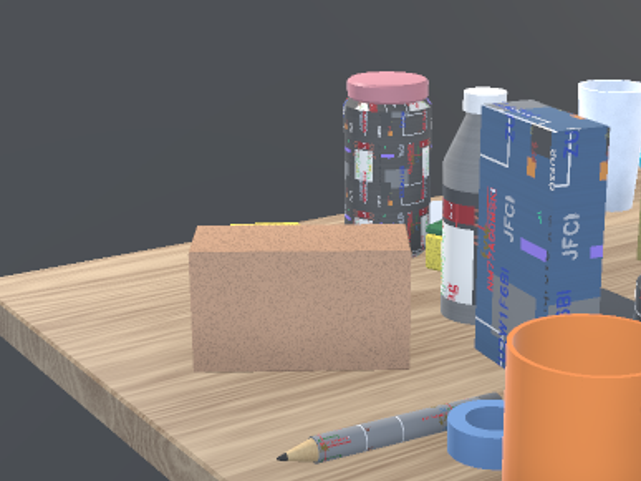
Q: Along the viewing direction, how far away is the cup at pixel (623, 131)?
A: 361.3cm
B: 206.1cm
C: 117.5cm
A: C
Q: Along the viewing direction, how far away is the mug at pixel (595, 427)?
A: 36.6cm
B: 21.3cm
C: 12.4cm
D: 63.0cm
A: D
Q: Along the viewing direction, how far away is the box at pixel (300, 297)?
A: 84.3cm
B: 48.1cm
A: A
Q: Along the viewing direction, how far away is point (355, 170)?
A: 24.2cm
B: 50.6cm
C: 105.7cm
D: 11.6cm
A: C
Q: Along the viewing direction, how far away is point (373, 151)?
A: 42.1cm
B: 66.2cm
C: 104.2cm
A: C
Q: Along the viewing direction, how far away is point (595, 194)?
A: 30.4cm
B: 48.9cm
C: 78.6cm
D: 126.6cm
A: C
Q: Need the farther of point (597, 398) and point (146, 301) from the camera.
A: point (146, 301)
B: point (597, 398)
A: A
